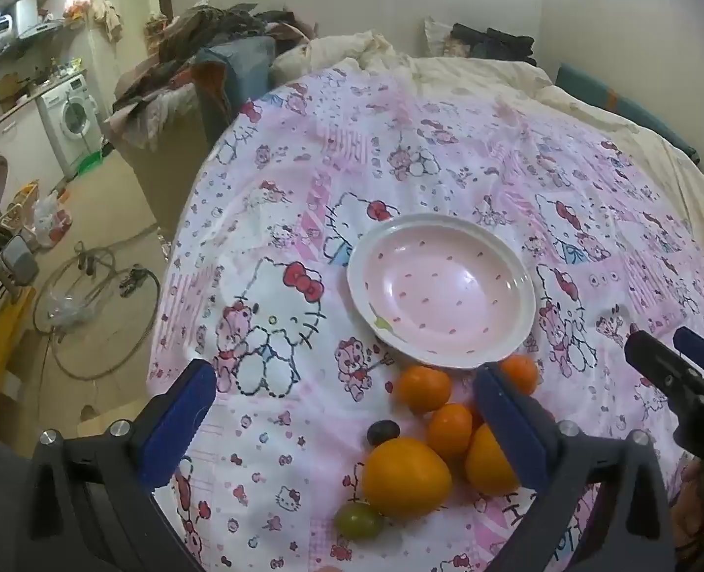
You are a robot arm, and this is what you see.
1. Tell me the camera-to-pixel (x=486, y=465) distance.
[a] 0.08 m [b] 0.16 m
b
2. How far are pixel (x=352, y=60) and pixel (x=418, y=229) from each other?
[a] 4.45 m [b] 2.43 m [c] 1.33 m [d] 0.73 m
d
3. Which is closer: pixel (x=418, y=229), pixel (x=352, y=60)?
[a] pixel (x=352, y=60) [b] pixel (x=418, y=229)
b
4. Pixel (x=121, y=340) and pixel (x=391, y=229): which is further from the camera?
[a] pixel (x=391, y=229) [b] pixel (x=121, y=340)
b
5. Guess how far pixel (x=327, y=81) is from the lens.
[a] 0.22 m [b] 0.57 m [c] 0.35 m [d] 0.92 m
b
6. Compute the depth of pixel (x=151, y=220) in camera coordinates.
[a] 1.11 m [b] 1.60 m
a
